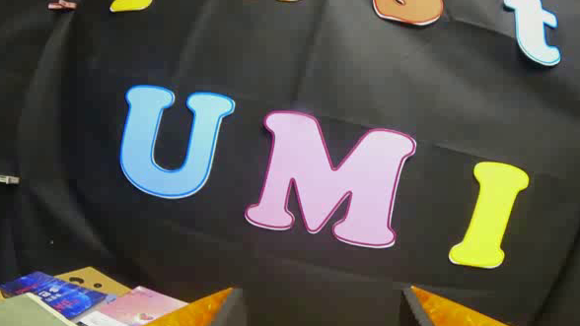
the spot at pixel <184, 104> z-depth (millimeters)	816
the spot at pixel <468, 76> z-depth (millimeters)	677
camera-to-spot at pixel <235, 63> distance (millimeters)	795
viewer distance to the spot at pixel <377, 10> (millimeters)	737
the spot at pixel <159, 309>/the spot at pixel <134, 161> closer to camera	spot at pixel <159, 309>
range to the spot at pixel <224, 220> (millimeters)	777
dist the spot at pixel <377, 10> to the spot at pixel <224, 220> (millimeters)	729
